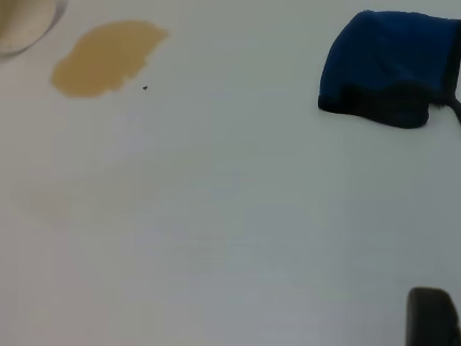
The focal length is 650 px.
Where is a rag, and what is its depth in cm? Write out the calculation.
Pixel: (385, 69)
Edges: (326, 61), (457, 75)
Size in the image = √((457 − 326)² + (75 − 61)²) = 132 px
Physical size ≈ 12.1 cm
Depth = focal length × physical size ÷ size in the image = 650 × 12.1 ÷ 132 = 59.6 cm
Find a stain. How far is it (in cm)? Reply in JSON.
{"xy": [105, 58], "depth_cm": 61.6}
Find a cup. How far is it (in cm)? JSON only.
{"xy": [16, 3], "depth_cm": 63.0}
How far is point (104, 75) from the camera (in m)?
0.605
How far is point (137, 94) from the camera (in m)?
0.594
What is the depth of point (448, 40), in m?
0.621
